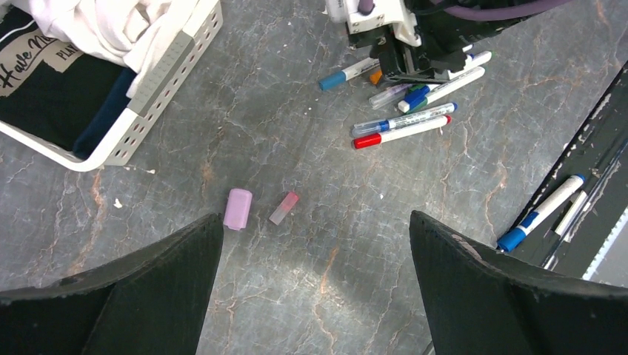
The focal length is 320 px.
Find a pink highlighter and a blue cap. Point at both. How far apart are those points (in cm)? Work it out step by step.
Pink highlighter: pixel (241, 196), depth ≈ 33.7 cm
Blue cap: pixel (336, 78), depth ≈ 36.8 cm
Offset in the image plane ≈ 16.9 cm
Depth offset = 36.8 - 33.7 = 3.1 cm
Distance = √(offset in the image plane² + depth offset²) = √(16.9² + 3.1²) = 17.2 cm
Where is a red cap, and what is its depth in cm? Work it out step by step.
Pixel: (369, 140)
Edge pixels: (354, 144), (381, 137)
Size in the image = √((381 - 354)² + (144 - 137)²) = 28 px
Physical size ≈ 3.2 cm
Distance = focal length · physical size / size in the image = 320 · 3.2 / 28 = 36.6 cm
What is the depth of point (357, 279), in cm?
37.2
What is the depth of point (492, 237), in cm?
40.1
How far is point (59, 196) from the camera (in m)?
0.324
